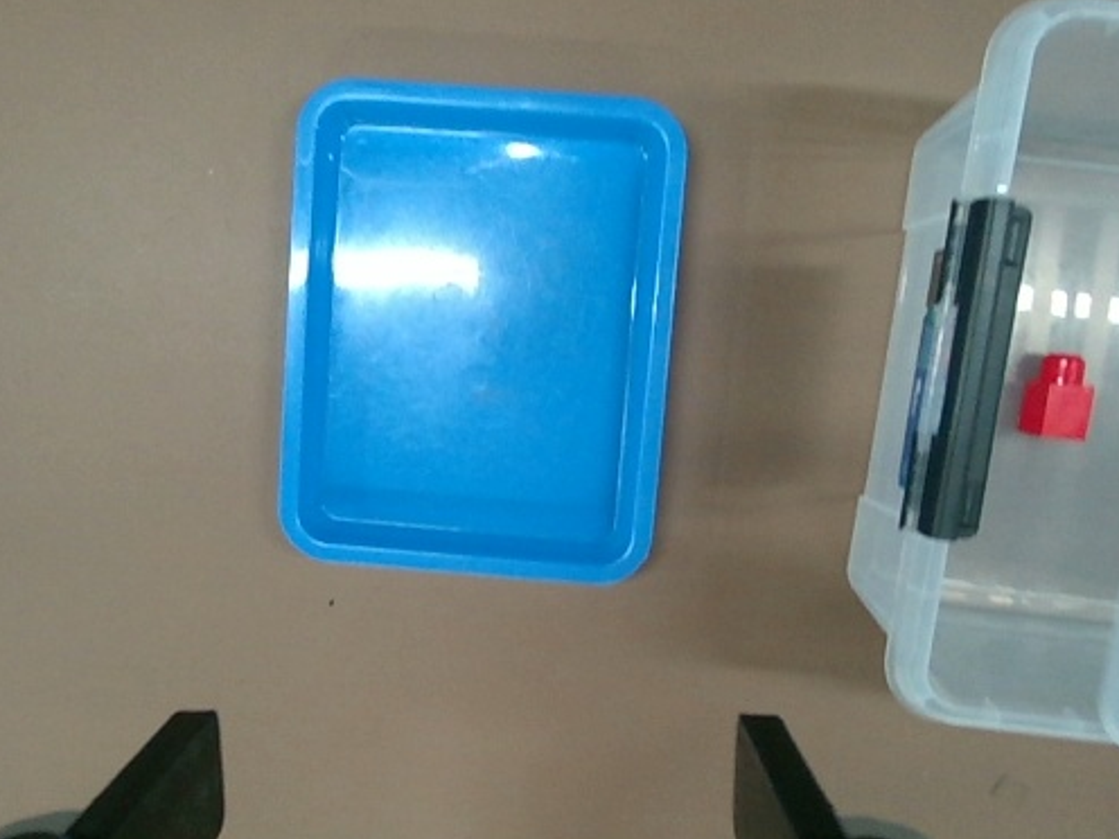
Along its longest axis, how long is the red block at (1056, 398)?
60 mm
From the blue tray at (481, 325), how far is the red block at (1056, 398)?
397 mm
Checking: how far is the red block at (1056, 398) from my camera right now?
588 mm
